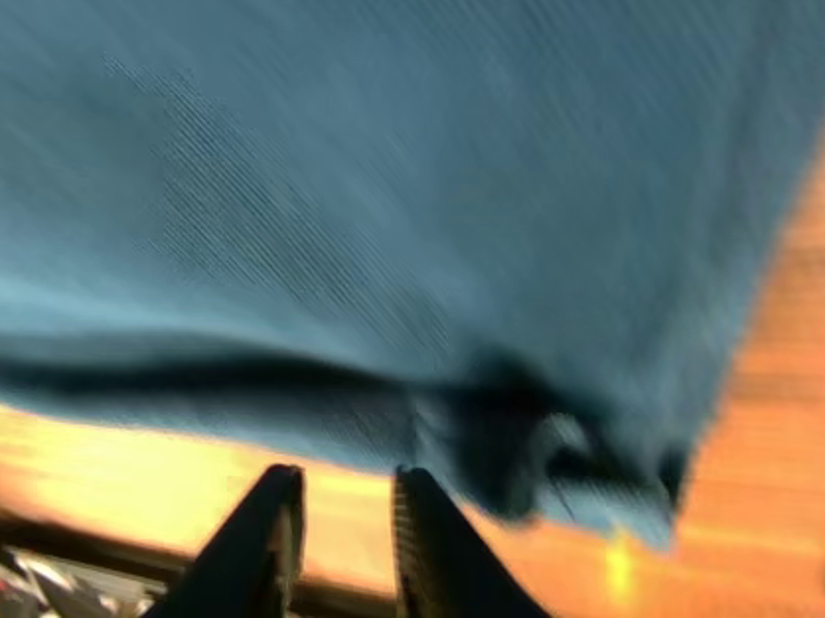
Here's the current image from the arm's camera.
Prompt: Tell me the end-effector-frame translation to the blue garment at (310, 182).
(1) left 0.6 cm, down 3.9 cm, forward 3.0 cm (2) left 0.6 cm, up 3.9 cm, forward 3.0 cm
Response: 2

